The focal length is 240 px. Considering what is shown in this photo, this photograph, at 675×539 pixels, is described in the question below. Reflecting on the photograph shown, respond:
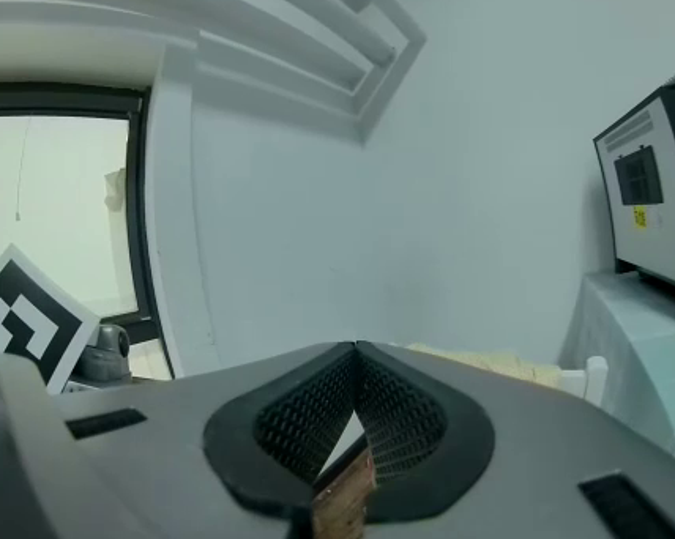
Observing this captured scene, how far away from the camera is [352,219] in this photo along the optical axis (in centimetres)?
115.4

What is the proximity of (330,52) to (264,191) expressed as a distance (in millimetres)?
879

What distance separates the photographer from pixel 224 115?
0.716 metres

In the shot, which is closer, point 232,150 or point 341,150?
point 232,150

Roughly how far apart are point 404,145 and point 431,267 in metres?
0.637

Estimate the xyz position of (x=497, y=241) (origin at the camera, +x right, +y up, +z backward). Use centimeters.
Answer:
(68.2, 9.9, -88.9)

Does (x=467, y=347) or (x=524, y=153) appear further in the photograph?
(x=467, y=347)

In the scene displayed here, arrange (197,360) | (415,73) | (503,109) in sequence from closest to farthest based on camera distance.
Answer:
1. (197,360)
2. (503,109)
3. (415,73)

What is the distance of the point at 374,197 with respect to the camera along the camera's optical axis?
1.266 meters

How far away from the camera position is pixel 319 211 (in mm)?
1010

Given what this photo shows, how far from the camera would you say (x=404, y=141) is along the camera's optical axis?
1074 millimetres

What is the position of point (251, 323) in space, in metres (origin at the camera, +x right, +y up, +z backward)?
(-0.282, -0.183, -0.777)

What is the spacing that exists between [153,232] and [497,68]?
1.418 metres

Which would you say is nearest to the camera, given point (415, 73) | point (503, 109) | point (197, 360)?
point (197, 360)

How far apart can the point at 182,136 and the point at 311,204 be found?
554 mm

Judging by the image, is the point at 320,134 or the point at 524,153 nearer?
the point at 524,153

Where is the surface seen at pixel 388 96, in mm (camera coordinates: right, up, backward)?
(273, 936, -1070)

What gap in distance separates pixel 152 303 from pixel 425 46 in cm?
166.9

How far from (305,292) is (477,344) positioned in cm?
83.6

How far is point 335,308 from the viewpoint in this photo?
103.6 centimetres

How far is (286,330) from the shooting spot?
0.867 meters

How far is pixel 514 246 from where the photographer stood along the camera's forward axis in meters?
0.843

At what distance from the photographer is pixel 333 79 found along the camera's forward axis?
111.9 cm
